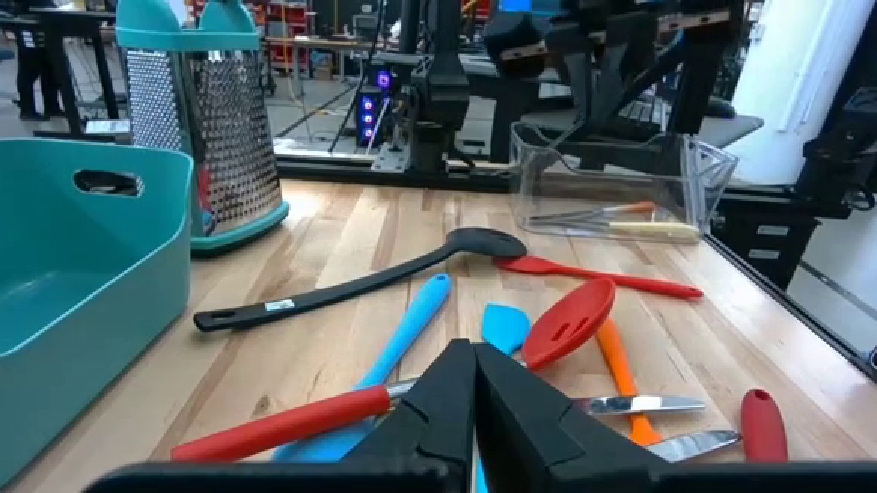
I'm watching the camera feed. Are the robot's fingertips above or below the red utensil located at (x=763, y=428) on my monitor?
In the image, the robot's fingertips are above the red utensil located at (x=763, y=428).
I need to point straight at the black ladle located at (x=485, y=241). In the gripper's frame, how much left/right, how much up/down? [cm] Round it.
It's 5 centimeters to the right and 9 centimeters down in the gripper's frame.
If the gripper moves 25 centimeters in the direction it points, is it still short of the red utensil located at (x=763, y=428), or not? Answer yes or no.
No.
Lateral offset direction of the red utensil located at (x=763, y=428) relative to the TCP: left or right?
Right, as far as I can tell.
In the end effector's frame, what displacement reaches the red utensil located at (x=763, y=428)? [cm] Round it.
The fingertips will meet the red utensil located at (x=763, y=428) after a gripper-frame move of 20 centimeters to the right, 13 centimeters down and 15 centimeters forward.
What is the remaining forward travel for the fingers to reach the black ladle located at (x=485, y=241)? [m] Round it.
Close to 0.40 meters.
